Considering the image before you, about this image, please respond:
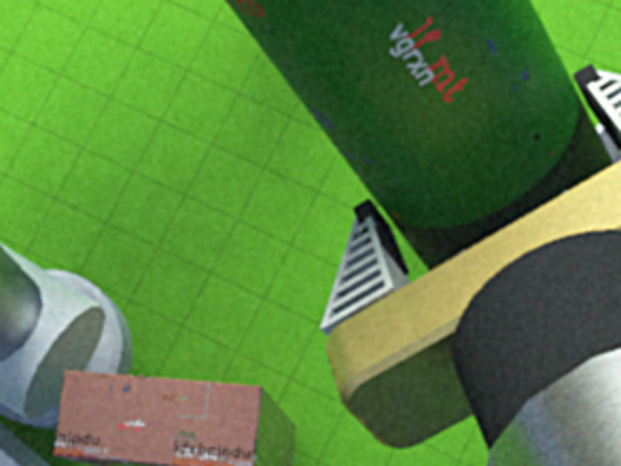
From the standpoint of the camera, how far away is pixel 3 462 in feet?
1.97

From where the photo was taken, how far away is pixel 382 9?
31.1 centimetres

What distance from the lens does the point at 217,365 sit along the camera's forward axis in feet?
2.23

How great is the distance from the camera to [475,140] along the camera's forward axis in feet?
1.13

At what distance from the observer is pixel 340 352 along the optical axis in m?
0.33

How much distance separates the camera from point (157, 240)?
27.64 inches
